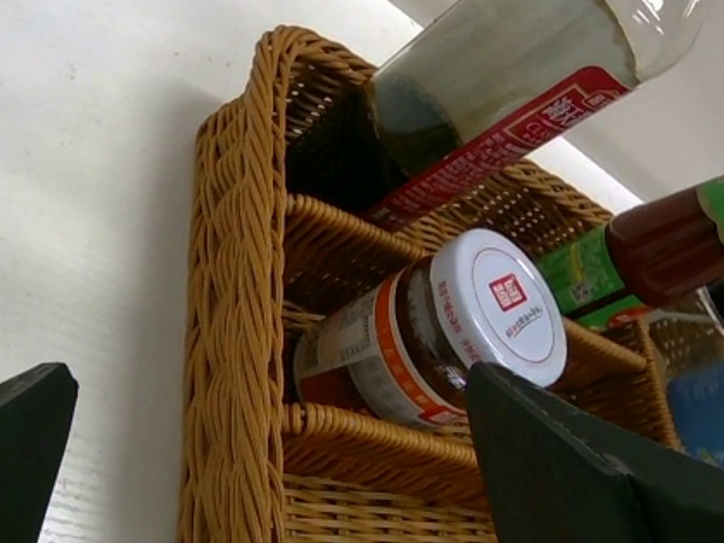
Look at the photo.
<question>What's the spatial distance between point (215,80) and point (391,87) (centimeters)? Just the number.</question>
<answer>11.9</answer>
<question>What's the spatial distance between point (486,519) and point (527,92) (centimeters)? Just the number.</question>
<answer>20.1</answer>
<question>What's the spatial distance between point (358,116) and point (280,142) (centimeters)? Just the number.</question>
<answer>3.9</answer>
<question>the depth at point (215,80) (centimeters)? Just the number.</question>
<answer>35.0</answer>
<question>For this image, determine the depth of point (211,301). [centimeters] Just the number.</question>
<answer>26.2</answer>
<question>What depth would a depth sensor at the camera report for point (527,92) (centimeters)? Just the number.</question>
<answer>24.2</answer>
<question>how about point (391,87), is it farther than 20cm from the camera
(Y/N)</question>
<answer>Y</answer>
